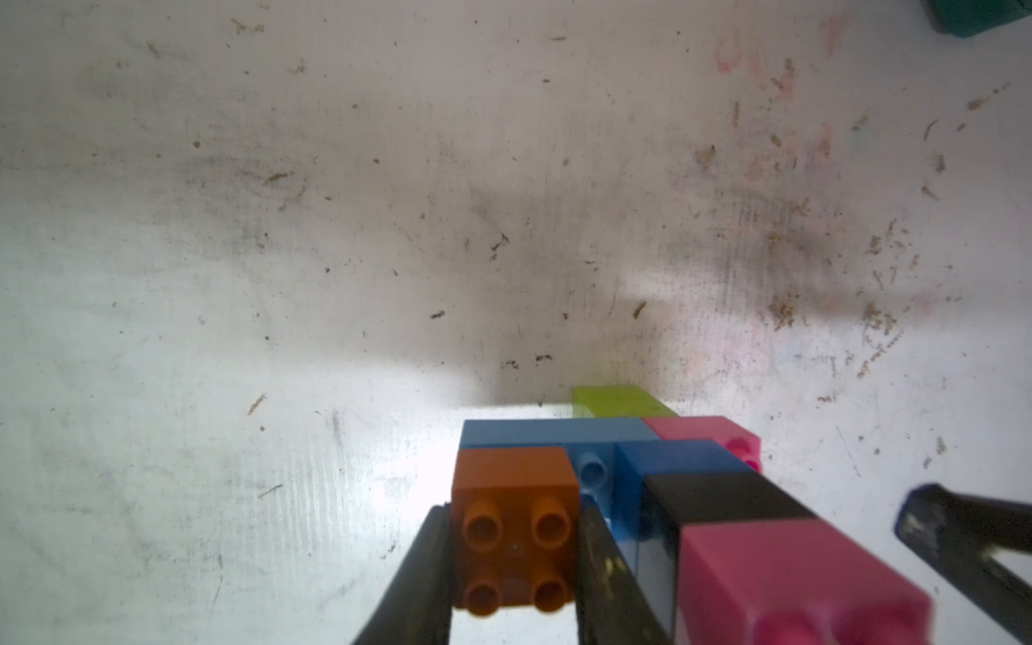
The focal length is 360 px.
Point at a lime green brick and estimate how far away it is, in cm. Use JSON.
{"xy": [614, 400], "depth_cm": 15.7}
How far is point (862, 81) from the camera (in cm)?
16.3
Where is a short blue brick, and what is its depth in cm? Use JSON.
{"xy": [670, 458], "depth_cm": 11.1}
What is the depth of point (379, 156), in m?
0.149
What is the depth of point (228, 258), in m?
0.148
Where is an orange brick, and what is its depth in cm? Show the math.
Position in the image: (515, 536)
Opposite edges: (458, 532), (575, 530)
Apparent size = √((575 − 458)² + (532 − 530)²) = 117 px
Real size ≈ 2.7 cm
Distance = focal length × real size ÷ apparent size = 360 × 2.7 ÷ 117 = 8.3 cm
